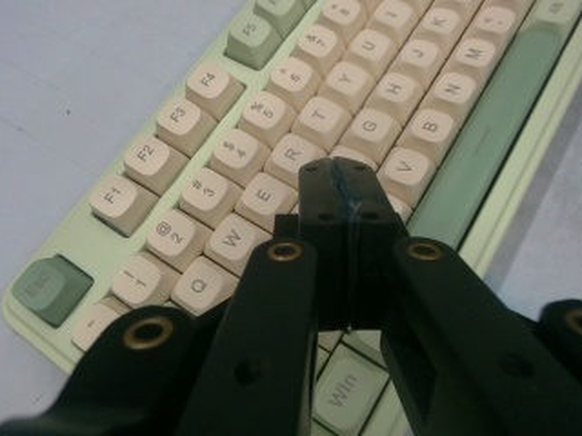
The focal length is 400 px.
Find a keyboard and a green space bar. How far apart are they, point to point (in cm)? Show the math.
Keyboard: at (308, 117), depth ≈ 14.8 cm
Green space bar: at (481, 155), depth ≈ 13.6 cm
Offset across the image ≈ 6.2 cm
Depth offset = 14.8 - 13.6 = 1.2 cm
Straight-line distance = √(offset across the image² + depth offset²) = √(6.2² + 1.2²) = 6.3 cm
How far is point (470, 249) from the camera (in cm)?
13.1
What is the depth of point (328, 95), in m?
0.15
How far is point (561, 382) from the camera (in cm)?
5.0
